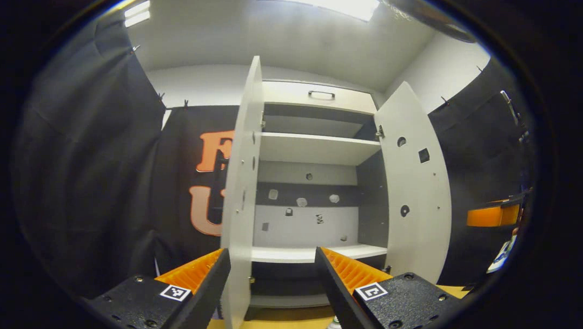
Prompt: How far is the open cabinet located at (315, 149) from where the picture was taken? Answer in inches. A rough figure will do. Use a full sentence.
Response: The range from the camera to the open cabinet located at (315, 149) is 27 inches.

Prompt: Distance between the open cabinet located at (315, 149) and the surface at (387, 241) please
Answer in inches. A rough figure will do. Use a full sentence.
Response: distance from the open cabinet located at (315, 149) to the surface at (387, 241) is roughly 20 inches

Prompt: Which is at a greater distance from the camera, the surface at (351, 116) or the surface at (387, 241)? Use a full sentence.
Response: As for the surface at (351, 116) and the surface at (387, 241), the farther away is the surface at (351, 116).

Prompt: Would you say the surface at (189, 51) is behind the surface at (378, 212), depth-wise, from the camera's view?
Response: Yep.

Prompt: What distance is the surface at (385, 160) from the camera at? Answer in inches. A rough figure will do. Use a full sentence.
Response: The camera sees the surface at (385, 160) at a depth of 24 inches.

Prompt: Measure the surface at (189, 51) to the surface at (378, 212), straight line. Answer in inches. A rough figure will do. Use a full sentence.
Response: distance from the surface at (189, 51) to the surface at (378, 212) is roughly 109 inches

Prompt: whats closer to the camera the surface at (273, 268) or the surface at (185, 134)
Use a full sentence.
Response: Comparing the surface at (273, 268) and the surface at (185, 134), the smaller distance from the camera belongs to the surface at (273, 268).

